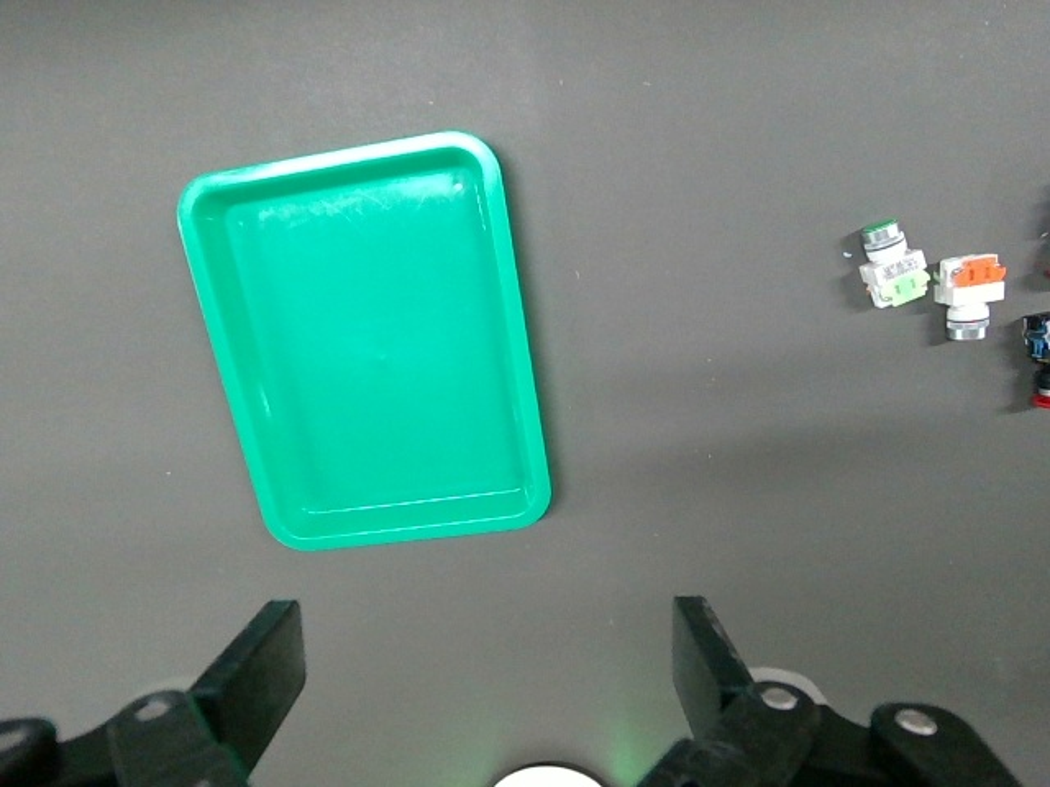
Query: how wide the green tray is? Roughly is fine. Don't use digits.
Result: Twenty-seven centimetres.
